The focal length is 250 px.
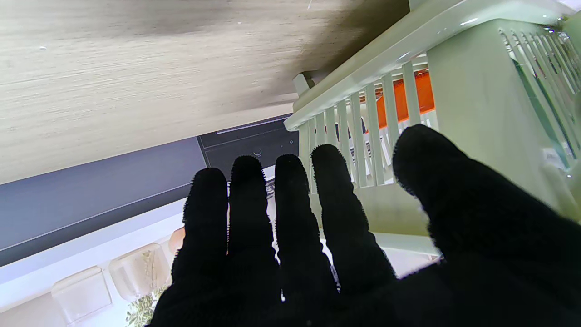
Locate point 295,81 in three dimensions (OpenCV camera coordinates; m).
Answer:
(0.003, -0.108, 0.336)

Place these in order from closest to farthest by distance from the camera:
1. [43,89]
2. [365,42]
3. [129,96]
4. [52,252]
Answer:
[43,89] → [129,96] → [365,42] → [52,252]

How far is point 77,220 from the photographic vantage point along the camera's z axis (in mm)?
420

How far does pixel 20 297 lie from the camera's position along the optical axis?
1.173ft

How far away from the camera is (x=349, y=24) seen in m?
0.241

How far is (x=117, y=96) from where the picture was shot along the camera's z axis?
22.7 centimetres

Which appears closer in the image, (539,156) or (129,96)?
(539,156)

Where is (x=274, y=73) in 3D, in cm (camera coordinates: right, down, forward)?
(-2.3, -10.5, 29.6)

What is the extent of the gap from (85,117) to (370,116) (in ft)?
0.905

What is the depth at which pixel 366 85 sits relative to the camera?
0.718ft

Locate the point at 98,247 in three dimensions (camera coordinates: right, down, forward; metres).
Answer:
(-0.328, 0.144, 0.411)

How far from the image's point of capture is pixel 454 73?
0.163 metres

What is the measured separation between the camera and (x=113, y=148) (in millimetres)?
363

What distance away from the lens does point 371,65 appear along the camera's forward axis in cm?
20.1

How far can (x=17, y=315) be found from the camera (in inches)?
13.67

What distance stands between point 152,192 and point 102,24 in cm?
37.7

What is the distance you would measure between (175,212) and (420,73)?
44.8 cm

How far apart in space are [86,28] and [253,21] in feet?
0.342

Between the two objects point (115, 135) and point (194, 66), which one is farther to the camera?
point (115, 135)

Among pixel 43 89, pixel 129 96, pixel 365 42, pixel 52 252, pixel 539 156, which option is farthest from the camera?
pixel 52 252

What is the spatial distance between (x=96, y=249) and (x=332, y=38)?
48.6 centimetres

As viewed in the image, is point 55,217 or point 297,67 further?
point 55,217

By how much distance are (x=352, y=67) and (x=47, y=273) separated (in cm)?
53.2
